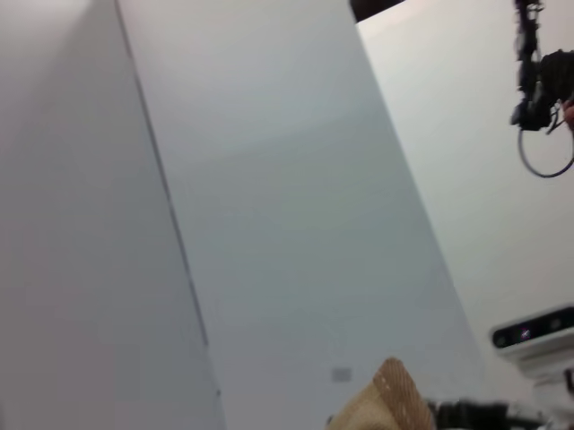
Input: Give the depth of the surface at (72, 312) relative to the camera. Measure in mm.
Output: approximately 652 millimeters
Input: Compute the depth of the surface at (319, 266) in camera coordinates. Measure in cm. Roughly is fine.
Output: approximately 86 centimeters
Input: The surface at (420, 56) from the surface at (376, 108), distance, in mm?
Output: approximately 2221 millimeters
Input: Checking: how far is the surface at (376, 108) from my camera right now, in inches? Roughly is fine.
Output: approximately 34 inches
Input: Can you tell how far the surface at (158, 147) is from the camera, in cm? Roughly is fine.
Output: approximately 96 centimeters
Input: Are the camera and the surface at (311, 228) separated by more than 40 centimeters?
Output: yes
